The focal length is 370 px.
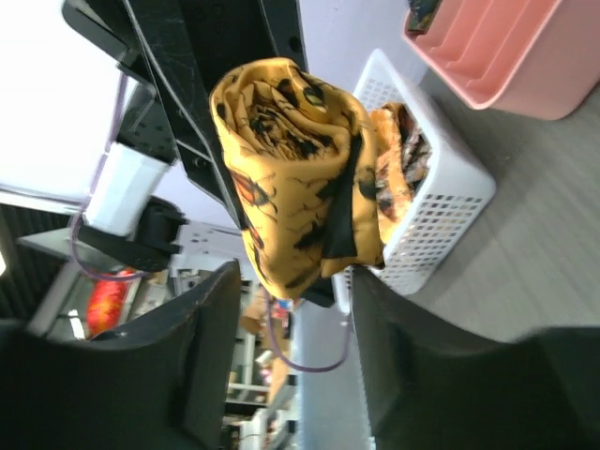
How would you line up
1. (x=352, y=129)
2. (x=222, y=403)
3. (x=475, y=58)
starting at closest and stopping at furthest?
(x=222, y=403), (x=352, y=129), (x=475, y=58)

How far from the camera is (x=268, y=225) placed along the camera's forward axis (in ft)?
0.441

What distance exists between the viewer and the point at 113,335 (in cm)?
6.9

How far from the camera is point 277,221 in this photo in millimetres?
133

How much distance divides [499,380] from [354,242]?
0.312 feet

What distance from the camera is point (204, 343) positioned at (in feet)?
0.287

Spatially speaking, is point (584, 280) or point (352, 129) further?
point (584, 280)

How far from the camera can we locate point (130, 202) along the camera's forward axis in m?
0.423

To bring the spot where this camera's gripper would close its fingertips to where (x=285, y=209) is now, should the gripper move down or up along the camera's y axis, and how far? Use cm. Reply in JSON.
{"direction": "up", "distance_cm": 2.3}

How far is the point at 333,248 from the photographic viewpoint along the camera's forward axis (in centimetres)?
14.0

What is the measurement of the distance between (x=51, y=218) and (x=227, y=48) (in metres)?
3.987

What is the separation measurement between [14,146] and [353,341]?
2.580ft

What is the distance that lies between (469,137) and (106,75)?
60.1 centimetres

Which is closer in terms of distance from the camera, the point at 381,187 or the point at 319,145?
the point at 319,145

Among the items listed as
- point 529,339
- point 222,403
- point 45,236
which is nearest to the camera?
point 529,339

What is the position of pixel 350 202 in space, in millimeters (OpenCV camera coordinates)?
(17, -8, 131)

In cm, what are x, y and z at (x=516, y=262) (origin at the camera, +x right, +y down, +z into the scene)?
(20.8, 3.6, 35.2)

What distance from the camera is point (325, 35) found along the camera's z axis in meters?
0.628

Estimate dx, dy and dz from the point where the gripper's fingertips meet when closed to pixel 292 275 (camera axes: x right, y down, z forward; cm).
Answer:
(-0.1, 0.3, 0.0)

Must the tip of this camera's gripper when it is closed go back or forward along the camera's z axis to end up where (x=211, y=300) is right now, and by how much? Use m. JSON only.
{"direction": "back", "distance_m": 0.052}

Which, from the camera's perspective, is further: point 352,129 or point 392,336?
point 352,129

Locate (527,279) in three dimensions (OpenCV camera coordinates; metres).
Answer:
(0.209, 0.051, 0.336)

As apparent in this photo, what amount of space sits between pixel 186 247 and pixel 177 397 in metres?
0.470

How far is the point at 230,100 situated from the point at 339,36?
570 mm

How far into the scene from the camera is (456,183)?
1.172ft

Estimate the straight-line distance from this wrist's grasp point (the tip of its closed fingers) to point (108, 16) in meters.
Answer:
0.222

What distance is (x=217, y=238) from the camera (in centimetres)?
55.6
